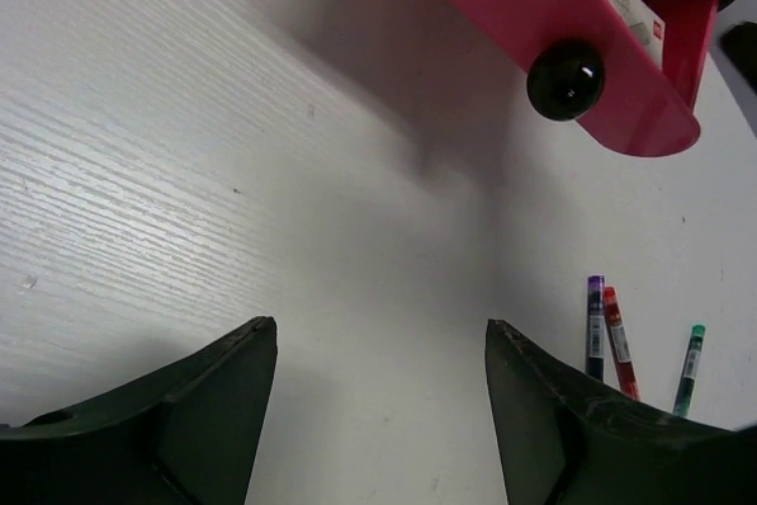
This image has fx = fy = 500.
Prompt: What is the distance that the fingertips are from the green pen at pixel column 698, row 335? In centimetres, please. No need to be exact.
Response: 44

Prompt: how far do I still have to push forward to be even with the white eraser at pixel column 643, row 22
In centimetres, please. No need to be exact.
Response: 17

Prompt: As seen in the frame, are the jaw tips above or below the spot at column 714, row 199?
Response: Below.

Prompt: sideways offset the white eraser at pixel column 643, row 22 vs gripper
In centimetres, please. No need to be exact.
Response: 13 to the right

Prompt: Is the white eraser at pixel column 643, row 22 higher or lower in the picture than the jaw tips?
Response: Higher.

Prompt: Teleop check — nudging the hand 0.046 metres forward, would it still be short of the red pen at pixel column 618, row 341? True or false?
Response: True.

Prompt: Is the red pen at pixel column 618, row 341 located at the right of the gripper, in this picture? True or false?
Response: True.

